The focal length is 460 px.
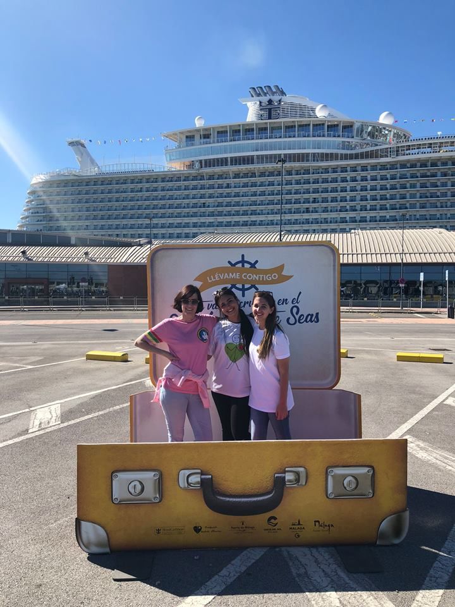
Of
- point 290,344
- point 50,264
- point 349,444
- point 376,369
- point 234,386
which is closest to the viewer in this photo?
point 349,444

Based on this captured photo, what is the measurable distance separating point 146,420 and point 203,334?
45.4 inches

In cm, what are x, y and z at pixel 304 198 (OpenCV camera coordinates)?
(1222, -1674, 7362)

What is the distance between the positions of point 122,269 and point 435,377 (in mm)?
33609

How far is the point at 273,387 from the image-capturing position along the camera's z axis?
12.1 ft

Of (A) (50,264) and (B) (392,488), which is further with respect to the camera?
(A) (50,264)

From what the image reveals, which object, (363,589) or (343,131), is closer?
(363,589)

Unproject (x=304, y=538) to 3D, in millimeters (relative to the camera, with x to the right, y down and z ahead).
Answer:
(538, 1633, 3219)

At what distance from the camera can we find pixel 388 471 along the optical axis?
3193 millimetres

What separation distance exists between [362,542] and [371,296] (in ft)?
128

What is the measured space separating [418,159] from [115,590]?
77.5 meters

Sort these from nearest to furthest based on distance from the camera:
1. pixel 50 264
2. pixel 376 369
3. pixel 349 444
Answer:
pixel 349 444
pixel 376 369
pixel 50 264

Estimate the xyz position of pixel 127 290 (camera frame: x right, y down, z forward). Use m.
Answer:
(-8.62, -1.12, 39.84)

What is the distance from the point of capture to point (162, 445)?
316cm

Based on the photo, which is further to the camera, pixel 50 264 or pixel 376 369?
pixel 50 264

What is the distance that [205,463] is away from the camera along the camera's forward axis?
3.15m

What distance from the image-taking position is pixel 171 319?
3.99m

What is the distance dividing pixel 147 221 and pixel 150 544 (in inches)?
3087

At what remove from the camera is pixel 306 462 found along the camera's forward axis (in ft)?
10.4

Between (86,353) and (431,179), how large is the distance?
70.5 meters

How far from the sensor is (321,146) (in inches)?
3009

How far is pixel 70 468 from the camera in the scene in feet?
15.4

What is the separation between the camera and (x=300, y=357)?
4.57 m
